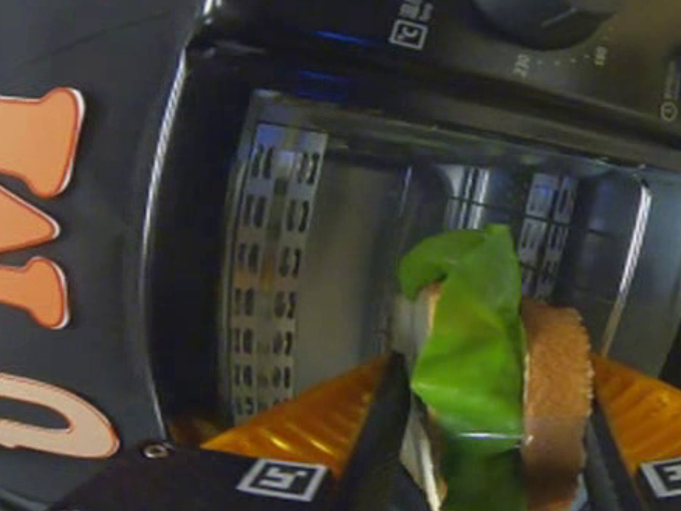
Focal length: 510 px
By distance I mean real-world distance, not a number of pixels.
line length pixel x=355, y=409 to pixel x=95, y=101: 0.553 m
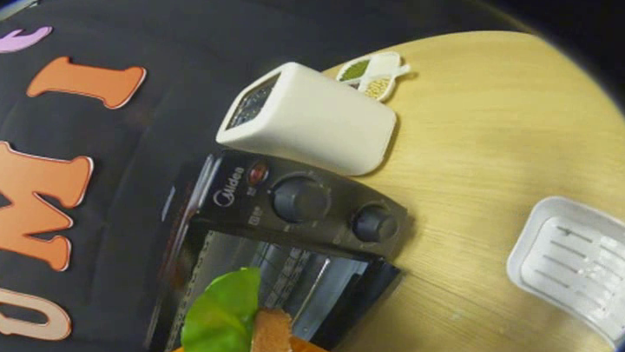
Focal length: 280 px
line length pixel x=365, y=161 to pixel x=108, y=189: 0.552 m
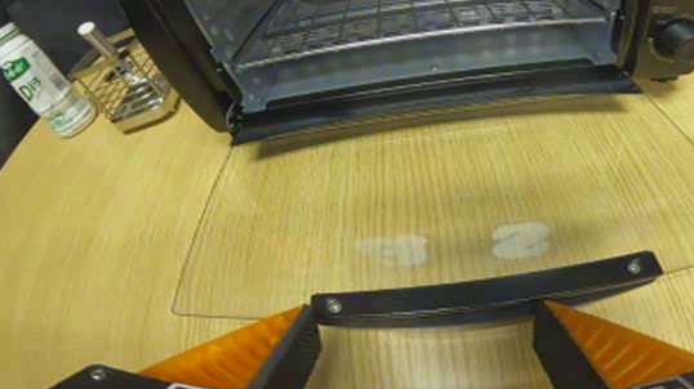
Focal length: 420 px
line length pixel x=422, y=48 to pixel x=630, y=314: 0.260 m
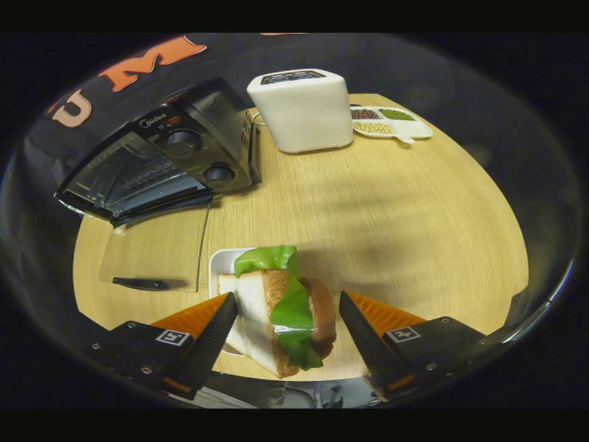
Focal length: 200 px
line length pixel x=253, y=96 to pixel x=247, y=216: 0.193 m
